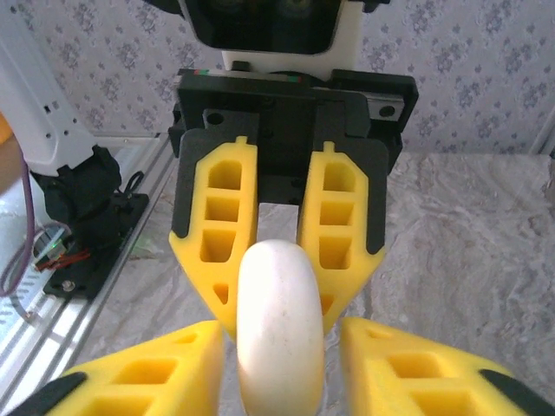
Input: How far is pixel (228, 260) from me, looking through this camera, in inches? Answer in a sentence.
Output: The distance from the camera to pixel (228, 260) is 4 in.
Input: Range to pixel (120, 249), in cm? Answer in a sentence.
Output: The depth of pixel (120, 249) is 48 cm.
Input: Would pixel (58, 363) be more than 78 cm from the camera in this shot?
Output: no
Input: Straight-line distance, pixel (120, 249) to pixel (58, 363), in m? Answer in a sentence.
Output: A straight line from pixel (120, 249) to pixel (58, 363) would be 0.16 m long.
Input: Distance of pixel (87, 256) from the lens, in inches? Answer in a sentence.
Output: Looking through the camera, pixel (87, 256) is about 18 in away.
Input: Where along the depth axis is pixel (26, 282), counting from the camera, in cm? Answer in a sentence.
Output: From the viewpoint of this photo, pixel (26, 282) is 45 cm away.
